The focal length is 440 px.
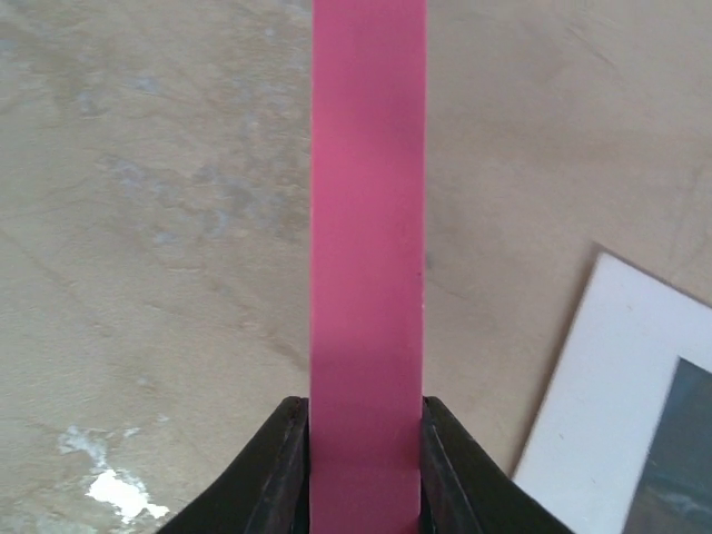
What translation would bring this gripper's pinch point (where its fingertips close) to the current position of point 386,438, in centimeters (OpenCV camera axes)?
(0.4, -0.2, -1.4)

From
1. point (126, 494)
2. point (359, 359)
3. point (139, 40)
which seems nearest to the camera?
point (359, 359)

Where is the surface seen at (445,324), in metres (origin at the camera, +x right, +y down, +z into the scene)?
(0.036, 0.023, 0.176)

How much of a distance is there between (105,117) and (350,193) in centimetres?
14.0

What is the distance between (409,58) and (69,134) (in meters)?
0.149

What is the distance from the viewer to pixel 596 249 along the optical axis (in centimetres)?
18.9

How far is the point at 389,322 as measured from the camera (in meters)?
0.082

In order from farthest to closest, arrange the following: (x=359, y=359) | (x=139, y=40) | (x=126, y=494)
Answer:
(x=139, y=40), (x=126, y=494), (x=359, y=359)

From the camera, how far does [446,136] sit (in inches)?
7.37

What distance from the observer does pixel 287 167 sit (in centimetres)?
17.6

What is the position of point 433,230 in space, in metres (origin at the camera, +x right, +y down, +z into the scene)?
(0.031, -0.016, 0.181)

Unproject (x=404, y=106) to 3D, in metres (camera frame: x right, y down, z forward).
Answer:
(0.009, -0.031, 0.082)

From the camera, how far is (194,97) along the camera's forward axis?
175 mm

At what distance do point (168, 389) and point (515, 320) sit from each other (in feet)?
0.456

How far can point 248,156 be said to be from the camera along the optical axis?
175 mm

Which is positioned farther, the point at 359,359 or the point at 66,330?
the point at 66,330

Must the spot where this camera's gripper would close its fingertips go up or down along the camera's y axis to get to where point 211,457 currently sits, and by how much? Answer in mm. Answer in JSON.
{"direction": "down", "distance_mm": 36}

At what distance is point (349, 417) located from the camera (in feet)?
0.267

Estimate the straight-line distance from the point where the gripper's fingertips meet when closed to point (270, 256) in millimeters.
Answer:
92

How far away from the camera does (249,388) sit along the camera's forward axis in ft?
0.536

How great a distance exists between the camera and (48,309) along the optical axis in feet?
0.519

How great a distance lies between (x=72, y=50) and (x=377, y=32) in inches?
6.06

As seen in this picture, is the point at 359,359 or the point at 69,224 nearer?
the point at 359,359

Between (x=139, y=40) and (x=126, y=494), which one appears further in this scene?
(x=139, y=40)

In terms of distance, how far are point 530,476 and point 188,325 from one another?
147 mm

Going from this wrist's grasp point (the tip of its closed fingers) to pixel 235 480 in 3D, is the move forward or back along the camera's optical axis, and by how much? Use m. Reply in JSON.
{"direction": "back", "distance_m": 0.036}

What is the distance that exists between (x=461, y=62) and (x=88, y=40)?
0.511 feet
